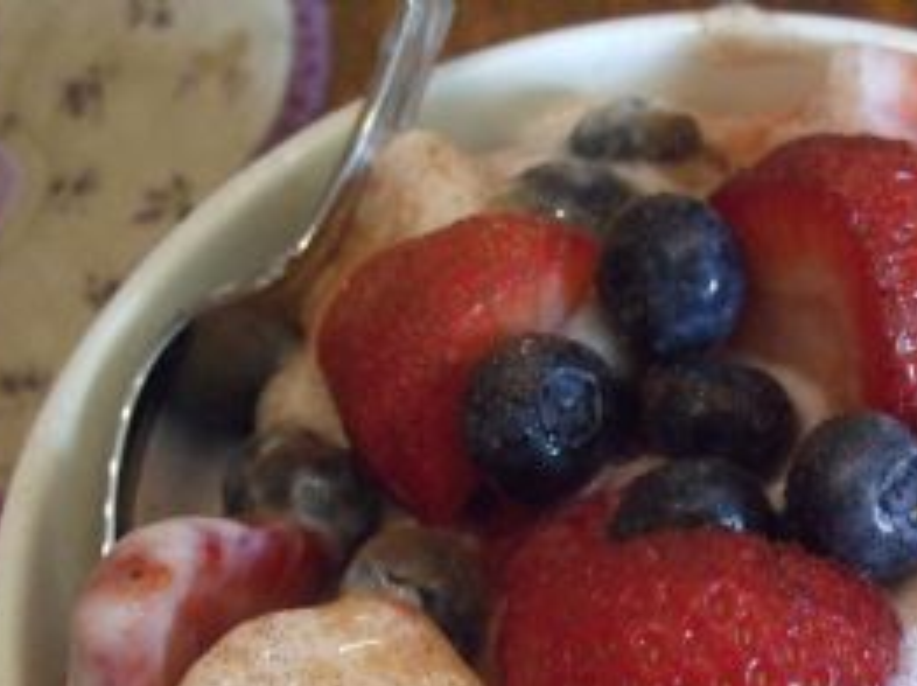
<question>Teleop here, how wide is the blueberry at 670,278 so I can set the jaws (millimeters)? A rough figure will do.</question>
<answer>Approx. 12 mm</answer>
